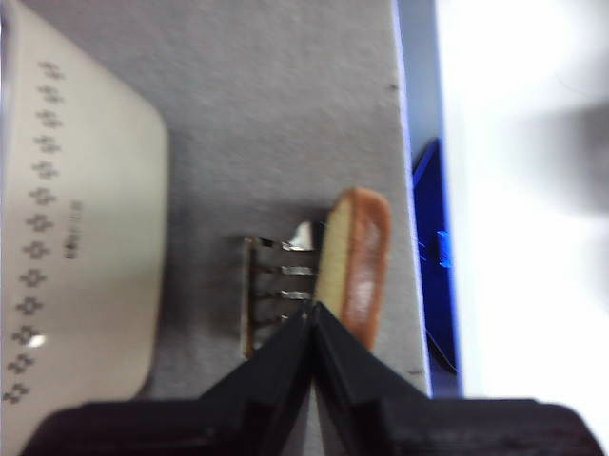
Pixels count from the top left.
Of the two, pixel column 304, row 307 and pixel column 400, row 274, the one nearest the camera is pixel column 304, row 307.
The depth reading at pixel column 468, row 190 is 327 mm.
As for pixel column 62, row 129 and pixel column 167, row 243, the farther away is pixel column 167, row 243.
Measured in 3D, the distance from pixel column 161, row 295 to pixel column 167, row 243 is 43 mm.
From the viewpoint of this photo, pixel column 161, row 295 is 348 mm away.
